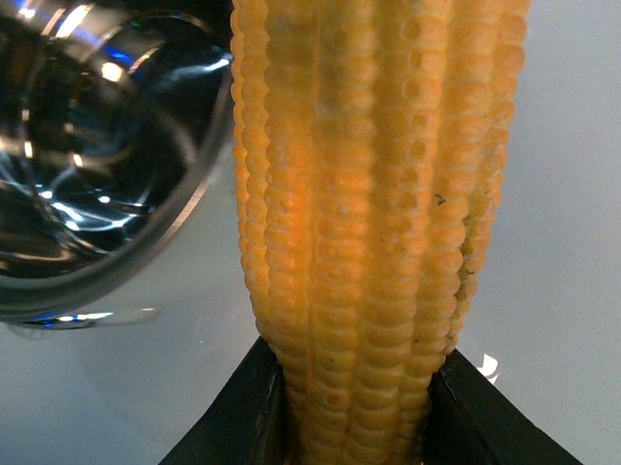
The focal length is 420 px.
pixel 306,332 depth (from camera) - 6.9 centimetres
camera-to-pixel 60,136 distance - 27.8 centimetres
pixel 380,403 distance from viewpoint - 7.0 centimetres
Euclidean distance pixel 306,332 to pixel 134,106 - 24.9 centimetres
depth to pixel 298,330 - 7.0 centimetres
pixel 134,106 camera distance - 26.9 centimetres
